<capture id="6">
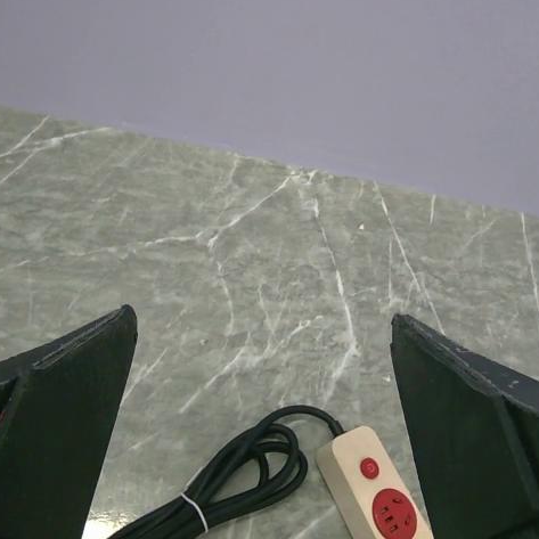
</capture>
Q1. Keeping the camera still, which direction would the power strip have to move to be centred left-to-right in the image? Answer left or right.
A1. left

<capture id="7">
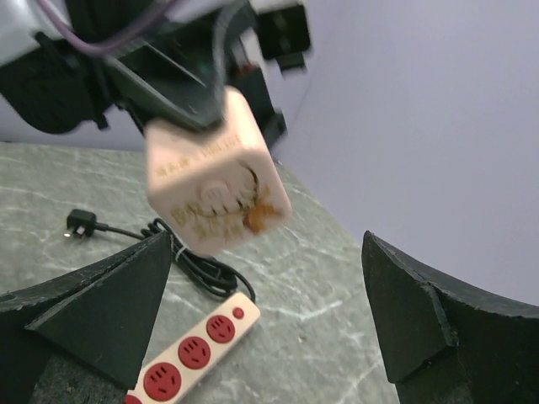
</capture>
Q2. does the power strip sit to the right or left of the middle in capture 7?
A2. left

